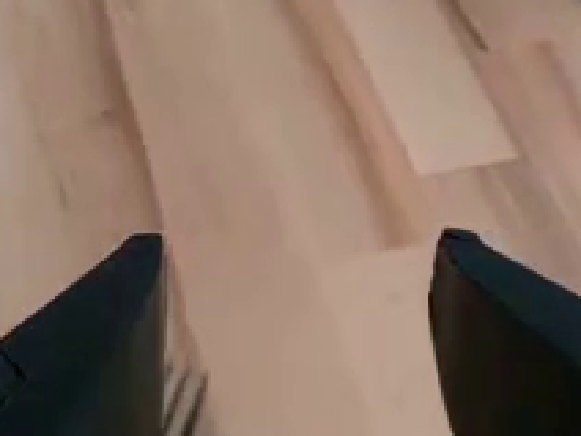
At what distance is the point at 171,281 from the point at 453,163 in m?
0.11

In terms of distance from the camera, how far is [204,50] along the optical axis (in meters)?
0.34

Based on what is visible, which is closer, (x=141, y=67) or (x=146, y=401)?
(x=146, y=401)

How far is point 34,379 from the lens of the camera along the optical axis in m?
0.07

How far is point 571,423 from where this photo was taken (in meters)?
0.08

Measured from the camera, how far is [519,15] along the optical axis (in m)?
0.37

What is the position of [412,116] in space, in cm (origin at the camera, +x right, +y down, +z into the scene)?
(4.5, -3.9, 33.7)

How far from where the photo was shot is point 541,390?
82mm

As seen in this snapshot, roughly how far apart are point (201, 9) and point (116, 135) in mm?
71

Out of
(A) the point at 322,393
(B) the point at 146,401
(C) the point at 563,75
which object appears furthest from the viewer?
(C) the point at 563,75

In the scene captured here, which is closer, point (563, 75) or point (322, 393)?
point (322, 393)

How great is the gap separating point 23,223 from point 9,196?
0.01m

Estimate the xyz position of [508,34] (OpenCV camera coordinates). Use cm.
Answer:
(8.9, -7.6, 36.7)

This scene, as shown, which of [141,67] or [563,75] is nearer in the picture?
[141,67]

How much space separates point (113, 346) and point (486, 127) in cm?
28.3

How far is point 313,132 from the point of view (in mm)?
326

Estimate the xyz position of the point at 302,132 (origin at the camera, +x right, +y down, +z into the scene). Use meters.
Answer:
(0.004, -0.032, 0.325)

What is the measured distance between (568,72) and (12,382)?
1.080 ft

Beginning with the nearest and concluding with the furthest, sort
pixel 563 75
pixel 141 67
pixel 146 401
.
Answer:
pixel 146 401
pixel 141 67
pixel 563 75

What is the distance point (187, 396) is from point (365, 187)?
0.321ft

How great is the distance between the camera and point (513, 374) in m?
0.09

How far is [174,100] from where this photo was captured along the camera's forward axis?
324mm

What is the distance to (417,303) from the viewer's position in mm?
297
